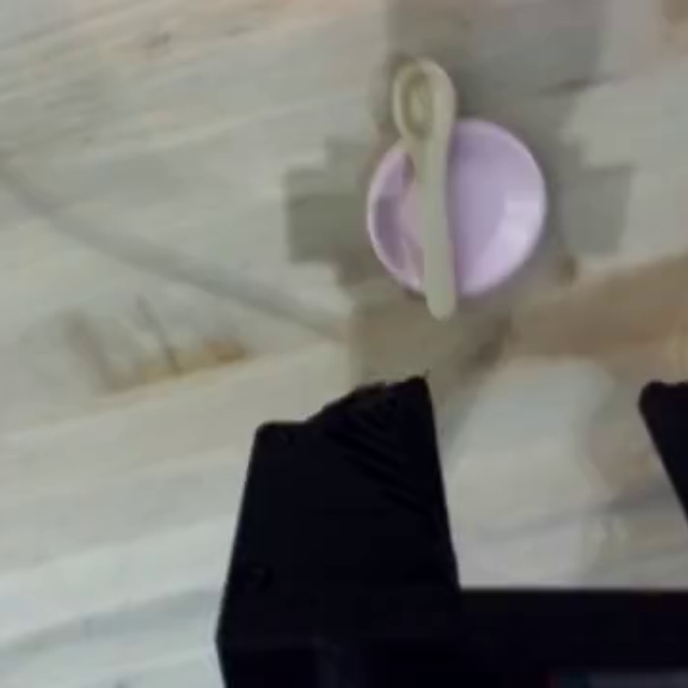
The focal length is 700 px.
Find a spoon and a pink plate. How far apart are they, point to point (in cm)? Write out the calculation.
Spoon: pixel (429, 176), depth ≈ 29.4 cm
Pink plate: pixel (457, 207), depth ≈ 31.4 cm
Gap in the image plane ≈ 1.7 cm
Depth gap = 31.4 - 29.4 = 2.0 cm
Straight-line distance = √(gap in the image plane² + depth gap²) = √(1.7² + 2.0²) = 2.6 cm
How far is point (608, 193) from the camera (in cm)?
32.2
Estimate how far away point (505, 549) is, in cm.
41.8
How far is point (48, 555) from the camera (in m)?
0.383
